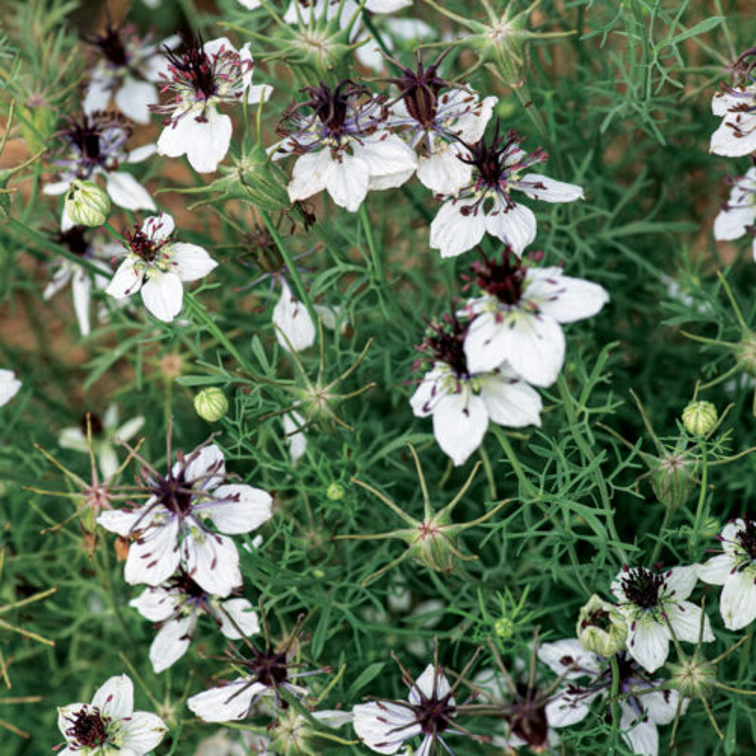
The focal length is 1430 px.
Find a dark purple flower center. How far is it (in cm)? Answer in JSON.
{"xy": [502, 277], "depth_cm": 32.8}
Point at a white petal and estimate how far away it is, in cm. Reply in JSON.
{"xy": [226, 700], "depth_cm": 36.5}
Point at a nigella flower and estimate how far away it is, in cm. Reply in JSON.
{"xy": [189, 522], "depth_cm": 36.0}
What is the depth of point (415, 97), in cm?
37.0
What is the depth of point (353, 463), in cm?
42.3
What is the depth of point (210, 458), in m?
0.366
